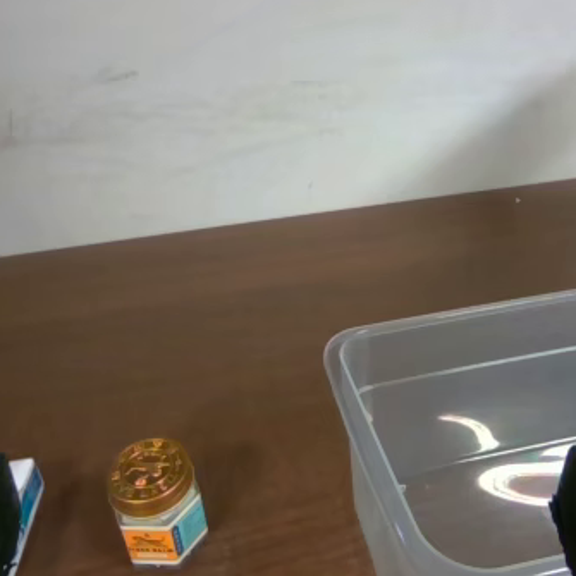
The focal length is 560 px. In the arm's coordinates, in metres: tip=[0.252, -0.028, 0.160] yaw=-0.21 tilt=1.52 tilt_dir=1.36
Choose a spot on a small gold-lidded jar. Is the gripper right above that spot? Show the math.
Small gold-lidded jar: at (155, 496)
Going straight down, the gripper lands: below the picture
Error right in the picture ≈ -0.068 m
Error up in the picture ≈ 0.103 m
Picture right, in the arm's axes = (cos(yaw), sin(yaw)) = (cos(-0.21), sin(-0.21)) = (0.978, -0.208)
Picture up, in the arm's axes = (-sin(yaw), cos(yaw)) = (0.208, 0.978)
Move = error right × picture right + error up × picture up = -0.068 × (0.978, -0.208) + 0.103 × (0.208, 0.978) = (-0.045, 0.115) m
Target = tip + move = (0.252, -0.028) + (-0.045, 0.115) = (0.207, 0.087) m
Distance to move = √((-0.045)² + 0.115²) = 0.123 m
Lined up (within 0.02 m)? 0.123 ≥ 0.02, so no
